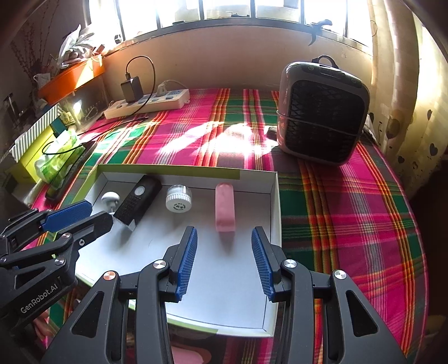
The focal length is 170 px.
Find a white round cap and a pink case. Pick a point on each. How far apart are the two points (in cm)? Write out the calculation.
White round cap: at (178, 198), depth ~ 16.2 cm
Pink case: at (224, 207), depth ~ 15.7 cm
Offset across the image ~ 4.5 cm
Depth offset = 16.2 - 15.7 = 0.5 cm
Total distance = sqrt(offset across the image**2 + depth offset**2) = sqrt(4.5**2 + 0.5**2) = 4.5 cm
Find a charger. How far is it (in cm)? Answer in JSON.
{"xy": [132, 89], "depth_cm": 34.4}
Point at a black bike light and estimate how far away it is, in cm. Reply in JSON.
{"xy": [139, 200], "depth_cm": 16.8}
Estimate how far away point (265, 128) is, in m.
0.283
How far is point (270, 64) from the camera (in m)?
0.363
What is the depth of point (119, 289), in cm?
6.0
